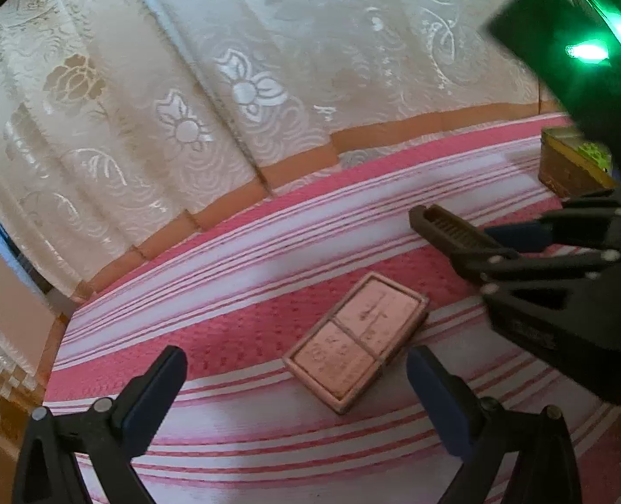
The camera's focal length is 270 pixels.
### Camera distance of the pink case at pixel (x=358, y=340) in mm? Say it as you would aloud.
One hundred twenty-three millimetres.

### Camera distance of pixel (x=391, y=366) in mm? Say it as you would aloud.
One hundred twenty-five millimetres.

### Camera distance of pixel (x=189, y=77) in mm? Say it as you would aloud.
One hundred ninety-five millimetres.

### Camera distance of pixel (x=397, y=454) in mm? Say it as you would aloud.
Ninety millimetres.

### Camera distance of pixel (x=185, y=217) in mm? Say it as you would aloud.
Two hundred ninety-nine millimetres.

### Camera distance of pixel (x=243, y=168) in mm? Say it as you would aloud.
Two hundred seventy-eight millimetres.

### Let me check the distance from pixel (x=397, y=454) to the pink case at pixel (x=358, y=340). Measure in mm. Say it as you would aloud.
Sixty-one millimetres.

